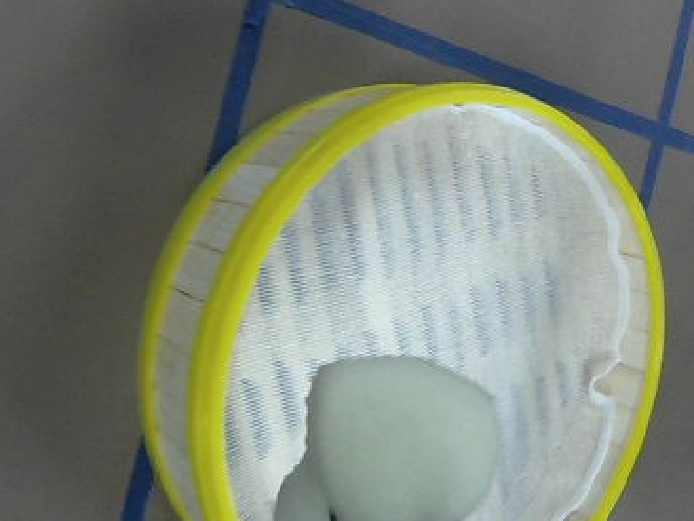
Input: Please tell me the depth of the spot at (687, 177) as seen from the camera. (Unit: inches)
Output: I'd say 19.1 inches.
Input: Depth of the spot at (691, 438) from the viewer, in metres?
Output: It's roughly 0.520 metres from the lens.
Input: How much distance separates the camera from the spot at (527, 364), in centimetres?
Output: Looks like 40.6 centimetres.
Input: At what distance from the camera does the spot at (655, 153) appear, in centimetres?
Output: Roughly 46.9 centimetres.
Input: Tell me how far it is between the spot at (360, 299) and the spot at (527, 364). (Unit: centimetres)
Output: 9.8 centimetres
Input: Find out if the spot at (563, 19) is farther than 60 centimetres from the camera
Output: no
